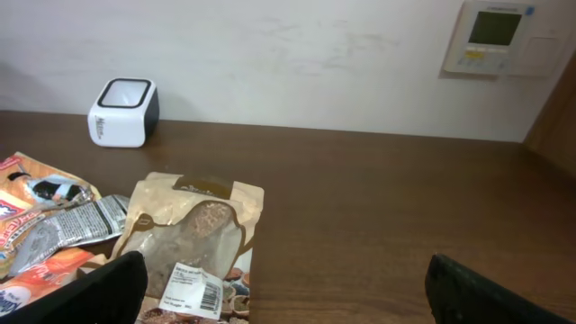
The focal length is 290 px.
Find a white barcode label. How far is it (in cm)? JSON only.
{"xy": [193, 292], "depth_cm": 23.9}
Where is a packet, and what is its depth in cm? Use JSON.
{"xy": [86, 225], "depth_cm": 28.9}
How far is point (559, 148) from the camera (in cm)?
58.2
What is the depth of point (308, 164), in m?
0.498
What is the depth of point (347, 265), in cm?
31.3
